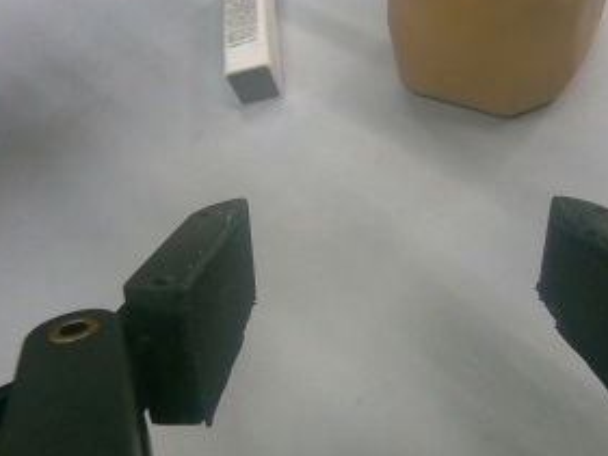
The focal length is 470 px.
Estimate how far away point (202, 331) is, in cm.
7.4
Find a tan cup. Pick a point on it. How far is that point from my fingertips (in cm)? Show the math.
Where the fingertips would meet: at (402, 260), depth ≈ 11.2 cm
Tan cup: at (492, 31), depth ≈ 13.8 cm
Forward = object depth − fingertip depth = 13.8 − 11.2 = 2.6 cm
Right of the fingertips ≈ 2.9 cm
Down from the fingertips ≈ -6.6 cm
Total distance = √(forward² + right² + down²) = √(2.6² + 2.9² + (-6.6)²) = 7.7 cm
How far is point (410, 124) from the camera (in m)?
0.180
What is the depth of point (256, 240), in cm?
16.5
